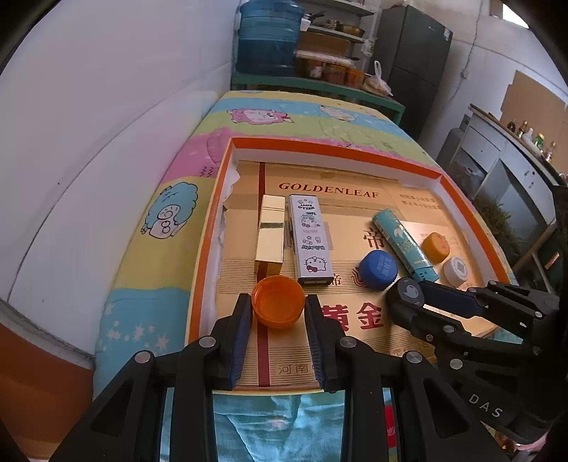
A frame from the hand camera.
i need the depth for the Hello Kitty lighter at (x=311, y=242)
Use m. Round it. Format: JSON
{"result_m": 0.16}

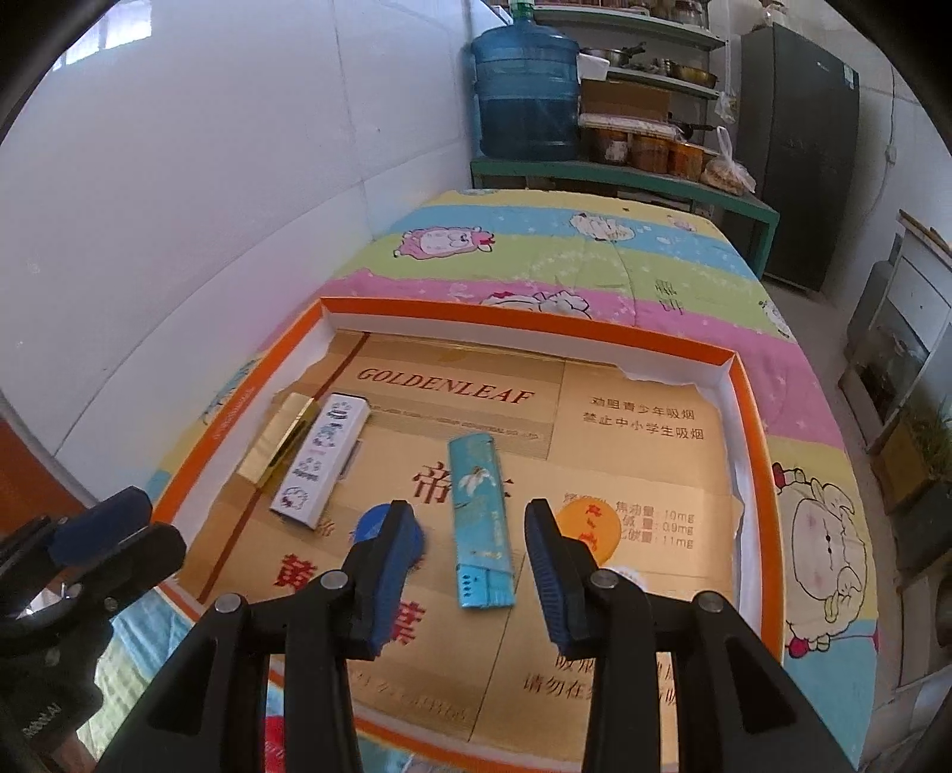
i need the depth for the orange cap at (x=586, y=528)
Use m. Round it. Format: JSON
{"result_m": 0.14}

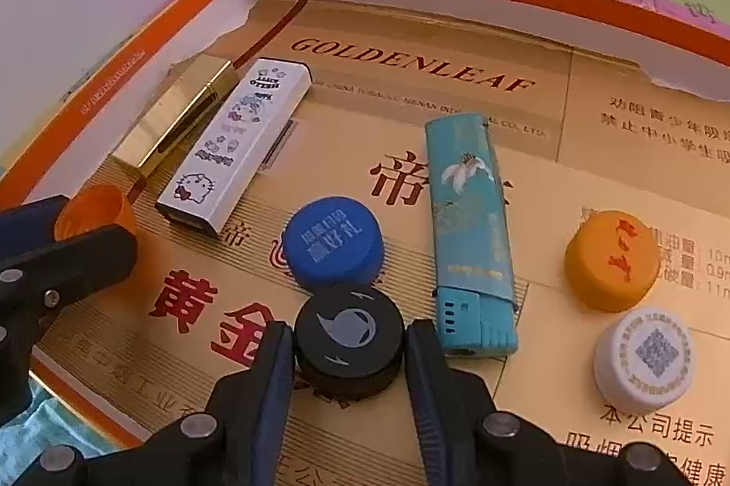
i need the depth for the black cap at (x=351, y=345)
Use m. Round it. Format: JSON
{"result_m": 0.12}

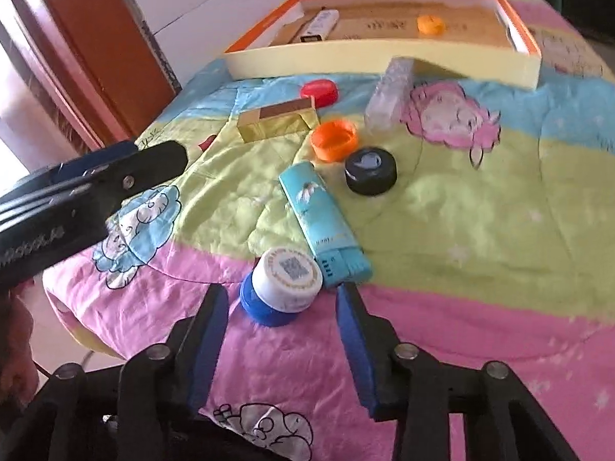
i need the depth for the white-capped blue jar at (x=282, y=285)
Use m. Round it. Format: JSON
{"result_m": 0.13}

